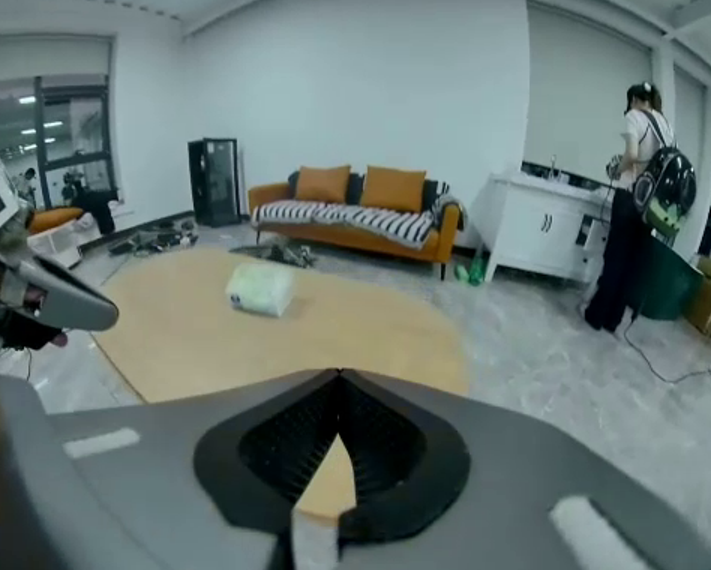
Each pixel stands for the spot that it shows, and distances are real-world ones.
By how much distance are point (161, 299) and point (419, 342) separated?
61.3 centimetres

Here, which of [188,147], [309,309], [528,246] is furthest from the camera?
[188,147]

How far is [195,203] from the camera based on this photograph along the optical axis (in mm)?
2366

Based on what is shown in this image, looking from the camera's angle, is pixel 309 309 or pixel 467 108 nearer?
pixel 309 309

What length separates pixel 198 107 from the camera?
6.631 ft

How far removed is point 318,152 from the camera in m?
1.961

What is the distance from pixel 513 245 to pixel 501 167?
70.0cm

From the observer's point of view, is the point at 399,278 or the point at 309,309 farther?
the point at 399,278

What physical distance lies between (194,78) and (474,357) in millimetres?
4103

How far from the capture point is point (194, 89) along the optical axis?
1.900 metres

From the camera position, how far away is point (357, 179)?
1.909 metres

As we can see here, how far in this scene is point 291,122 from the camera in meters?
1.873

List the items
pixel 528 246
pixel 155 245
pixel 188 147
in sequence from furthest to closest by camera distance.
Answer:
pixel 188 147, pixel 155 245, pixel 528 246

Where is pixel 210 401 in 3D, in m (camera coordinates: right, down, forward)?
(-0.051, 0.043, 0.069)

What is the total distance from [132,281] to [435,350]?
0.826 meters

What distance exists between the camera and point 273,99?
1788 mm

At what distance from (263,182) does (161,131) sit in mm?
1704

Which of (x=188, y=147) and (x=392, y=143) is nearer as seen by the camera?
(x=392, y=143)

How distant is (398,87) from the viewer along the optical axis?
147.5 centimetres

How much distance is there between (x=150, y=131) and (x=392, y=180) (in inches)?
122.00

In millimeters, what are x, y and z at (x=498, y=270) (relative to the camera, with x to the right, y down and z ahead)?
(1234, -99, 1788)

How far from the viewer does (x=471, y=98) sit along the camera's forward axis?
135.7 cm

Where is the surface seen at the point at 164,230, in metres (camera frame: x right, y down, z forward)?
(-2.084, -0.551, 1.943)
